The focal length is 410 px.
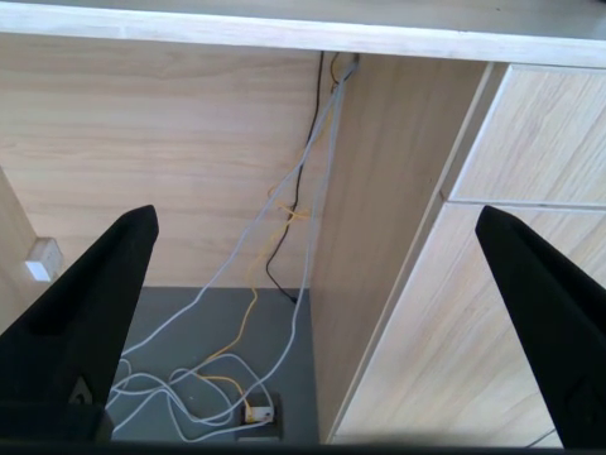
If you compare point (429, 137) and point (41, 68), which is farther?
point (41, 68)

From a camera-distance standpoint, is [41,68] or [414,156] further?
[41,68]

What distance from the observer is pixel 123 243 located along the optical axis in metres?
0.103

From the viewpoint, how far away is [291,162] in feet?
3.194

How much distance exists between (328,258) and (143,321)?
609 mm

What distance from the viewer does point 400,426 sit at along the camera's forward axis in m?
0.802

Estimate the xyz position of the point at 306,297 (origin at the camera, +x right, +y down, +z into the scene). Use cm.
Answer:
(1.1, 21.4, 127.4)

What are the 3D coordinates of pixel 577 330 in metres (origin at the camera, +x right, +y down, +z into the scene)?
(0.056, 0.021, 0.088)

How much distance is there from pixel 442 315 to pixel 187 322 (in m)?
0.871

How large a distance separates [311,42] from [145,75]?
666 mm

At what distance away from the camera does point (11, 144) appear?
91.2 centimetres

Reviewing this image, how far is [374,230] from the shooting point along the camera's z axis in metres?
0.613

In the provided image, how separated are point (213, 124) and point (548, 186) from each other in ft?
2.275

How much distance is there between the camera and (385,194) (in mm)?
560

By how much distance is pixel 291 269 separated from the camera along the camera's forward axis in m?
1.237

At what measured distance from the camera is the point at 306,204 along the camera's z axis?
1060 millimetres

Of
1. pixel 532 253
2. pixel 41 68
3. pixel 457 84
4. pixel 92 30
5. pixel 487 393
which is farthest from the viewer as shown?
pixel 41 68

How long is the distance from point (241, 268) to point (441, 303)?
2.679 feet

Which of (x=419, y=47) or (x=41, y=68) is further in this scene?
(x=41, y=68)

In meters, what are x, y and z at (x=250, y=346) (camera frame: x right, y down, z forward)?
(-0.145, 0.335, 1.169)

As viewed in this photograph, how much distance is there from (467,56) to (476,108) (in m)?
0.061

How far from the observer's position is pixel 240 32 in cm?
25.5

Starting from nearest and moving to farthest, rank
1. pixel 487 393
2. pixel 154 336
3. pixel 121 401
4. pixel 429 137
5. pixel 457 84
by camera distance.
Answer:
pixel 457 84 → pixel 429 137 → pixel 487 393 → pixel 121 401 → pixel 154 336
